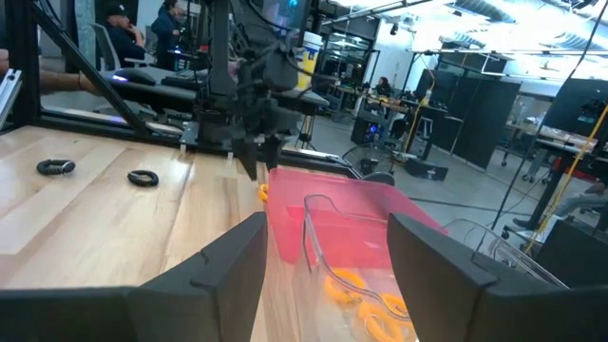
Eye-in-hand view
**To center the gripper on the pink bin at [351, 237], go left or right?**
My answer: right.

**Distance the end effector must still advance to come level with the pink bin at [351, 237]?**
Close to 9.9 inches.

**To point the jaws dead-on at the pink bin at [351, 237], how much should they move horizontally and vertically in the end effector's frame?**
It's 2.2 inches to the right and 6.5 inches down.

